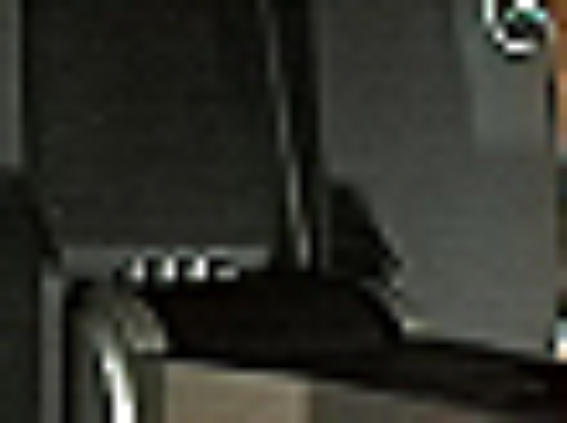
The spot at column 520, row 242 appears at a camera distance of 66.3 centimeters.
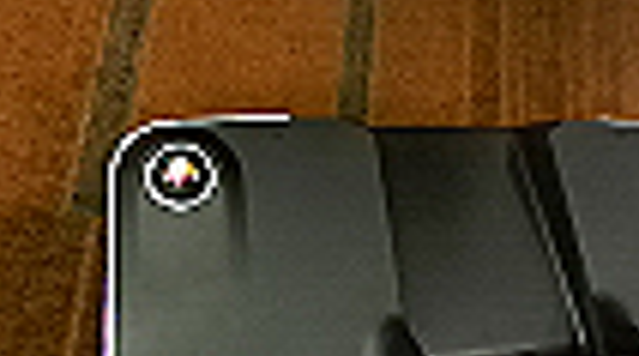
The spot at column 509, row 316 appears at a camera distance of 49.6 centimeters.
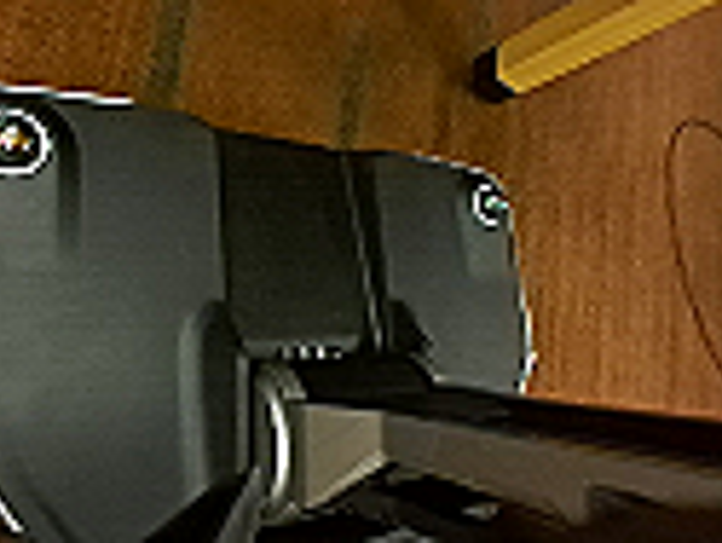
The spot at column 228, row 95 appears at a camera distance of 80.7 centimeters.
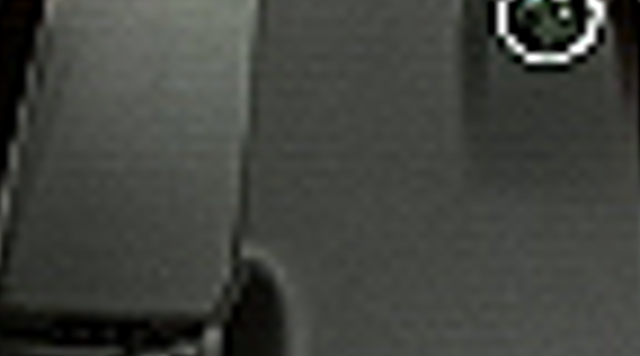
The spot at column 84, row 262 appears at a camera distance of 49.8 centimeters.
